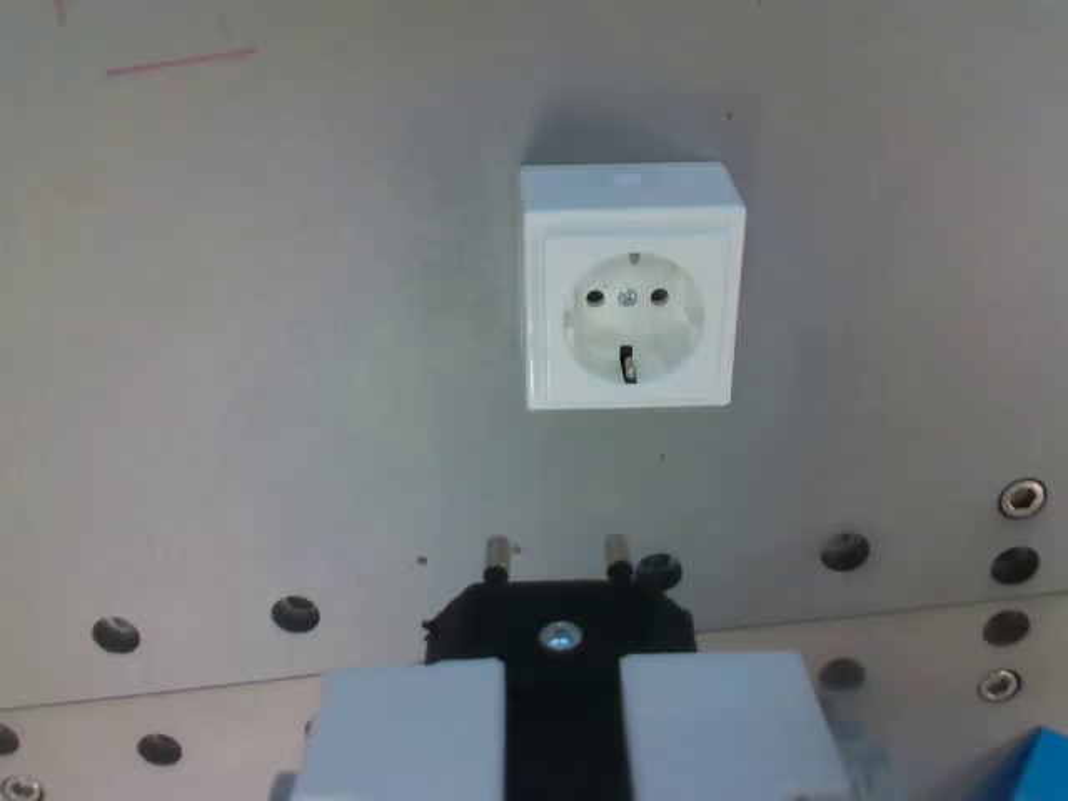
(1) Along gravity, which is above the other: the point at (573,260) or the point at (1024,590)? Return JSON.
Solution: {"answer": "point at (573,260)"}
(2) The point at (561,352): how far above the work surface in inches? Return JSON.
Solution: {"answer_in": 2.0}
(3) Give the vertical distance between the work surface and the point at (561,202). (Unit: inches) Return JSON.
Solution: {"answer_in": 1.6}
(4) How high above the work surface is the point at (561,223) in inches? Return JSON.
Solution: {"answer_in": 1.9}
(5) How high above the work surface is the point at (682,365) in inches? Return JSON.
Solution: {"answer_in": 1.9}
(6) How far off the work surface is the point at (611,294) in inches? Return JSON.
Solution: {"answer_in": 1.4}
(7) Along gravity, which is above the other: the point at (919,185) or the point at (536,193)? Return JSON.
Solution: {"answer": "point at (536,193)"}
